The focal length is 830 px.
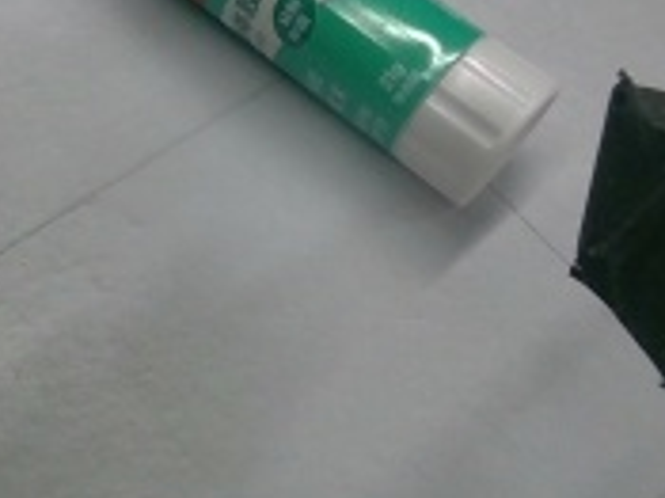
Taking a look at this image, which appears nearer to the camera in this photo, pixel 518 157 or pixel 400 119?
pixel 400 119

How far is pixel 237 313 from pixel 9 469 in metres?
0.042

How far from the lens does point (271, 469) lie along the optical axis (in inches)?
4.90

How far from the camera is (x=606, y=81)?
0.162 meters

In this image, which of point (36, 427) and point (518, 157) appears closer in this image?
point (36, 427)

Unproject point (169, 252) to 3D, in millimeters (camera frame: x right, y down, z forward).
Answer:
(-27, 1, 135)

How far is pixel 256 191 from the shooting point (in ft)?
0.466

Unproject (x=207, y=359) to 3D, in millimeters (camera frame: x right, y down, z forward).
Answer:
(-20, 17, 129)

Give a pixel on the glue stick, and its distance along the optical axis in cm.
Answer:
[305, 13], 13.3 cm

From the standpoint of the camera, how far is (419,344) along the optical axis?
5.35 inches

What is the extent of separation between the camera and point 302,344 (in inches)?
5.23

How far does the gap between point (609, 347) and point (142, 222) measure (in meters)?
0.079

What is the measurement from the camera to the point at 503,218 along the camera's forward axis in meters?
0.147

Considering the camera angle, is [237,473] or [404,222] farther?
[404,222]

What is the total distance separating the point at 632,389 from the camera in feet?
0.454

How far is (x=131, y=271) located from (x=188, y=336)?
0.047 ft

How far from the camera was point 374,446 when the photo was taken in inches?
5.05

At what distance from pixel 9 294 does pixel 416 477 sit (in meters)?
0.069
